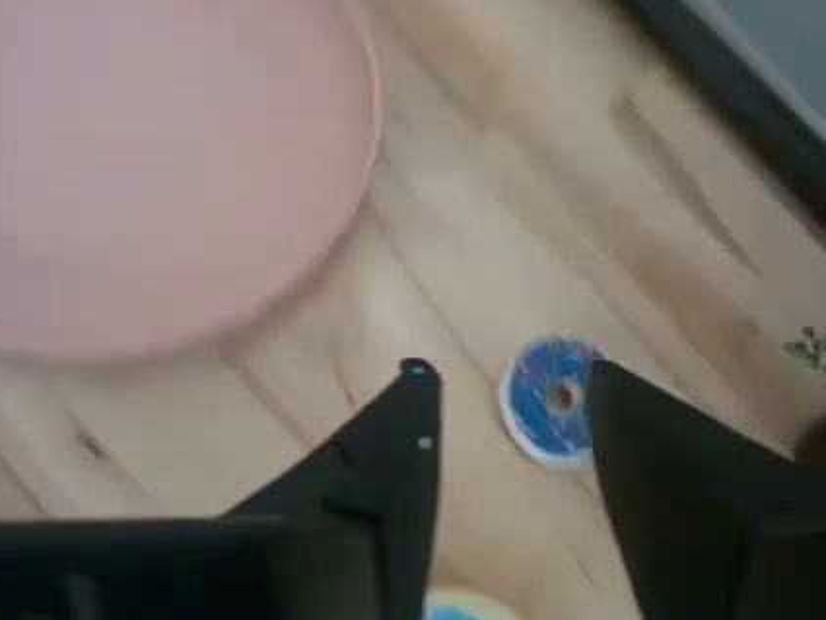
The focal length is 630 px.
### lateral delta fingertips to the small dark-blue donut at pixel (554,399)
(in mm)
right: 30 millimetres

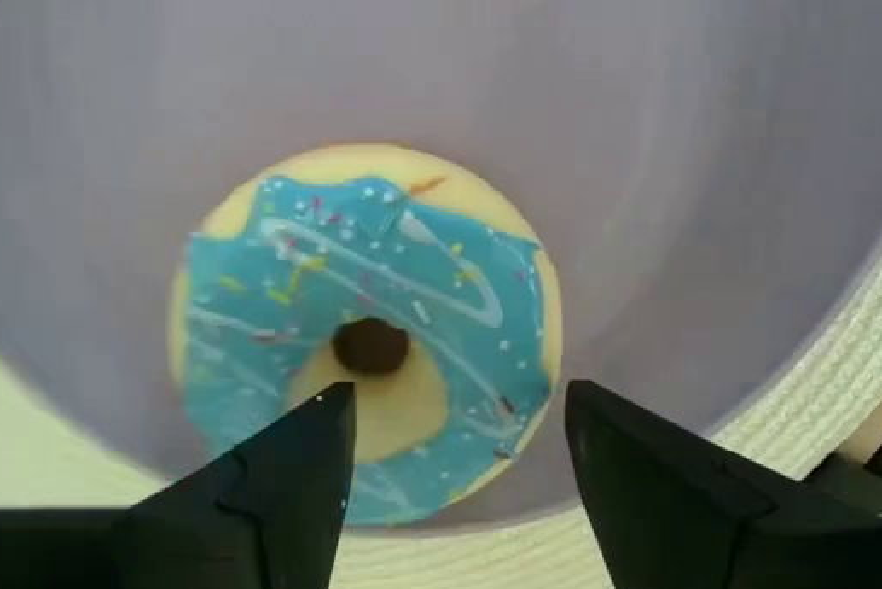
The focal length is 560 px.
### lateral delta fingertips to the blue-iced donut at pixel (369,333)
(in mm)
left: 20 millimetres

